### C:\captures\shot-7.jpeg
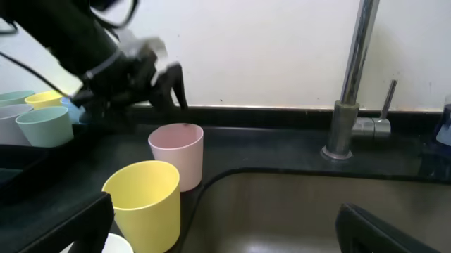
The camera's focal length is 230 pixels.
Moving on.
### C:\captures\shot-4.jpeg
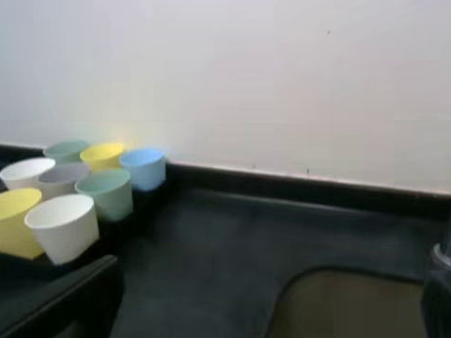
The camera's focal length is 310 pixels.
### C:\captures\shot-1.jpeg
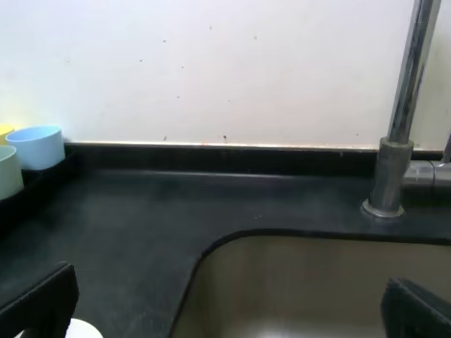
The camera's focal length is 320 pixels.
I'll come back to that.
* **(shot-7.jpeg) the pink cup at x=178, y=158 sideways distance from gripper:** 6.5 cm to the left
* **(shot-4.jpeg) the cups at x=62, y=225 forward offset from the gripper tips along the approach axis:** 21.5 cm
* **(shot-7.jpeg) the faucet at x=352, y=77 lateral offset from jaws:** 18.6 cm to the right
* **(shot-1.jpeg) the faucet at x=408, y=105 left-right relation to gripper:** Right
